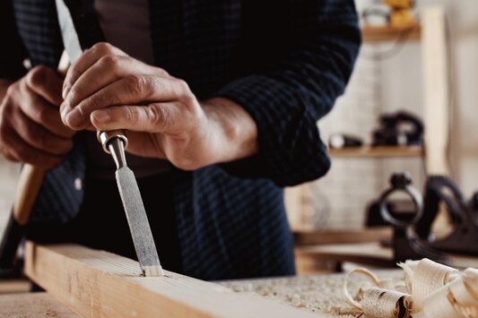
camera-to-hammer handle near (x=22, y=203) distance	89.9 cm
